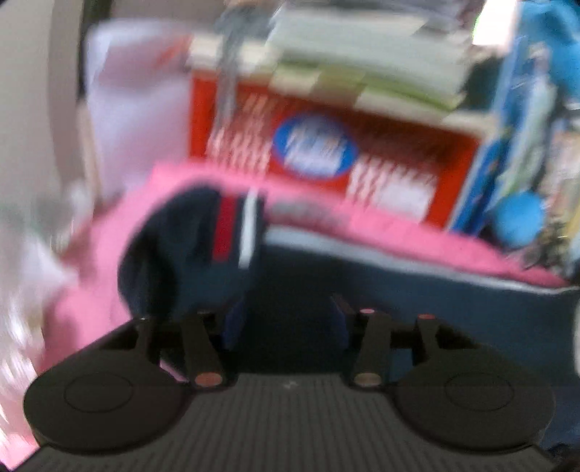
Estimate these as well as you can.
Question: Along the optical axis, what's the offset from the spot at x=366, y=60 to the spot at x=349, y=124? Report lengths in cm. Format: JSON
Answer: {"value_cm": 7.7}

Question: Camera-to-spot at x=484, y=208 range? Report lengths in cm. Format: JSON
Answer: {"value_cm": 27.1}

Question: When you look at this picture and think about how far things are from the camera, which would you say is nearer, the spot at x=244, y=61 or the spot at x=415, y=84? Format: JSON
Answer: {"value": "spot at x=415, y=84"}

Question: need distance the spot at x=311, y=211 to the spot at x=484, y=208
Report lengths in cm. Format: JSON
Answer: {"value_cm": 21.9}

